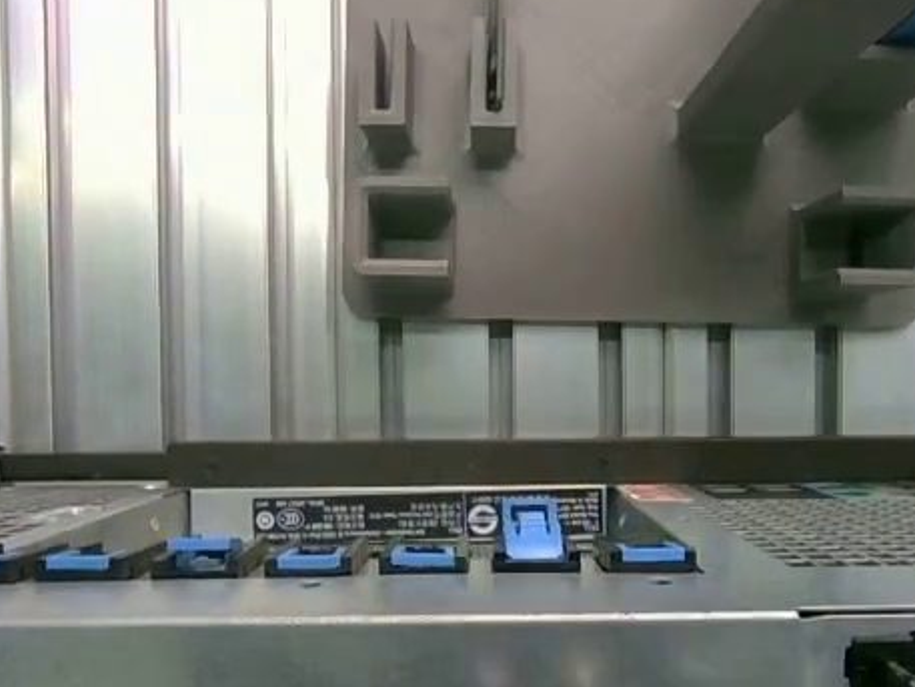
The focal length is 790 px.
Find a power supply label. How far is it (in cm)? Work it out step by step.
Pixel: (441, 513)
Endpoints: (255, 521), (605, 511)
Size in the image = sqrt((605 - 255)^2 + (521 - 511)^2) = 350 px
Real size: about 11.9 cm
Depth = focal length * real size / size in the image = 790 * 11.9 / 350 = 26.9 cm
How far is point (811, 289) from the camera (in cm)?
28.1
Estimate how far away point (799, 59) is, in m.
0.219
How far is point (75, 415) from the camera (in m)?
0.282
